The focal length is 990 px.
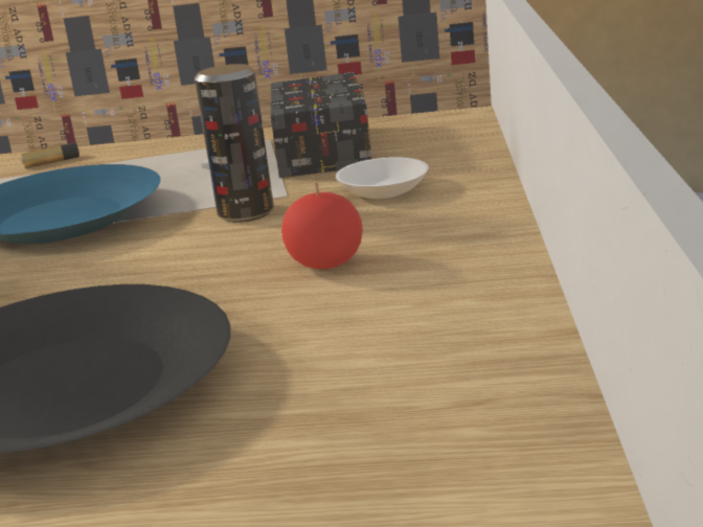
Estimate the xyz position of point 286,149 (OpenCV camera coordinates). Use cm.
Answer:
(-6.5, -11.5, 98.5)

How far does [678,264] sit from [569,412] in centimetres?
19.5

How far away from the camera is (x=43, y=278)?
810mm

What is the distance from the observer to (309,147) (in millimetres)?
987

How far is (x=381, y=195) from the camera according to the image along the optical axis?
89.0 cm

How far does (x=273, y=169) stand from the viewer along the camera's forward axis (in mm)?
1027

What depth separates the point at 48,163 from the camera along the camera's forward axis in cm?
115.4

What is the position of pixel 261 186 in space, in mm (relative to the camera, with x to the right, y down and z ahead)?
(-81, -69, 879)

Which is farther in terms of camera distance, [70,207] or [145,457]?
[70,207]

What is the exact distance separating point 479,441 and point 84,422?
9.06 inches

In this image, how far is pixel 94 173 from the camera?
101.9 centimetres

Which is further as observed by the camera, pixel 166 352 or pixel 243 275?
pixel 243 275

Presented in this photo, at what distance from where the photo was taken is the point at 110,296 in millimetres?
707

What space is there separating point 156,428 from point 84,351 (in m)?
0.122

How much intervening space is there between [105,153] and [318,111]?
1.084 ft

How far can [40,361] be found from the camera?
65.7cm

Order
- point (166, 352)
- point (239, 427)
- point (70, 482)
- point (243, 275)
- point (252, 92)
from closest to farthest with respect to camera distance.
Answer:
1. point (70, 482)
2. point (239, 427)
3. point (166, 352)
4. point (243, 275)
5. point (252, 92)
